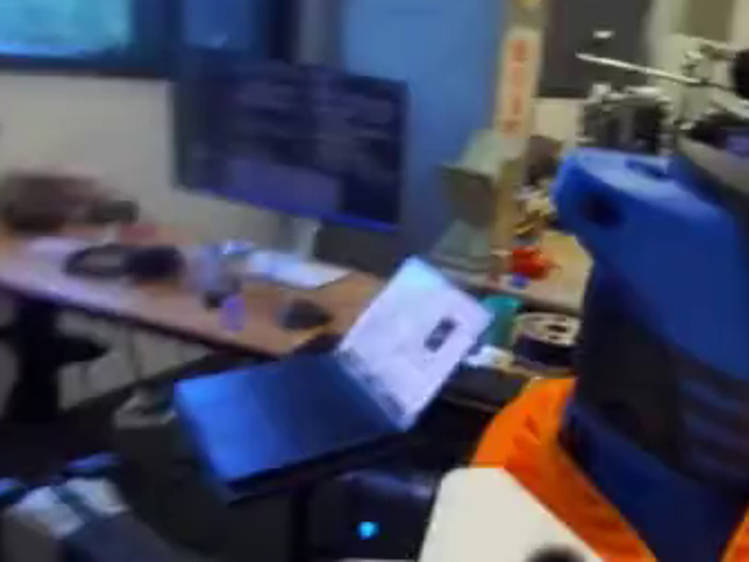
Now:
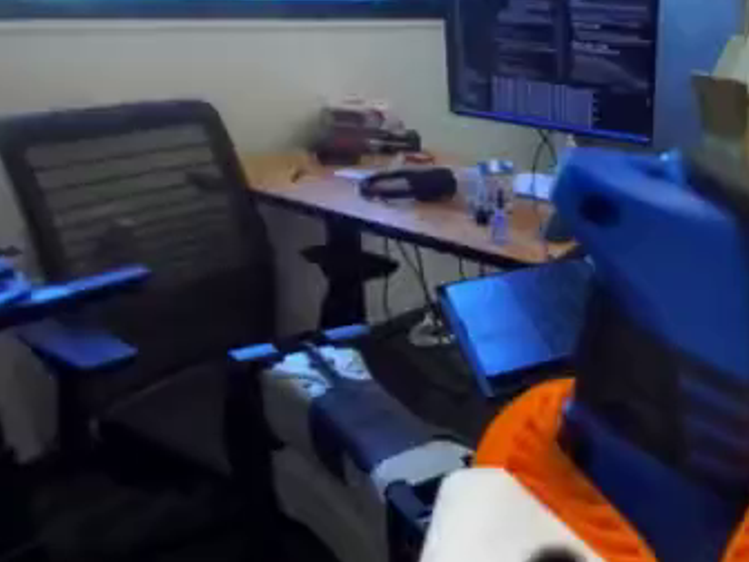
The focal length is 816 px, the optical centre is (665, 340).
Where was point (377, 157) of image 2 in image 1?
[85, 227]
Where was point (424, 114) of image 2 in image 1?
[144, 186]
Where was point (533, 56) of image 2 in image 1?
[273, 140]
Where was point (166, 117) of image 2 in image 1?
out of view
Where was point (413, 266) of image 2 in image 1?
[124, 350]
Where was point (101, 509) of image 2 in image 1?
out of view
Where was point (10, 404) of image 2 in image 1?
out of view
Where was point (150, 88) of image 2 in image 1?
out of view
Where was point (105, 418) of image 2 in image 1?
out of view
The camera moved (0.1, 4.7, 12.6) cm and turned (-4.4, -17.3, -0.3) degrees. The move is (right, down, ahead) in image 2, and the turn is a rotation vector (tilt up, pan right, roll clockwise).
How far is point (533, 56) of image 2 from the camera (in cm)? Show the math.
Match in image 1: (273, 140)
Lens distortion: small
Corrected for the turn = (273, 140) rotated by (4.4, 17.3, 0.3) degrees = (541, 92)
Shift in y = 92 − 56 = 36 px
Pixels from centre = 92 − 340 = -248 px
Depth = (focal length × move down − pixels from centre × move ahead) / shift = (816 × 4.7 − (-248) × 12.6) / 36 = (3835.2 − (-3124.8)) / 36 = 6960 / 36 = 193.3 cm
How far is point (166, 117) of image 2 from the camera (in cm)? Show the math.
Match in image 1: out of view, so can't triangulate
Depth ≈ 174.0 cm
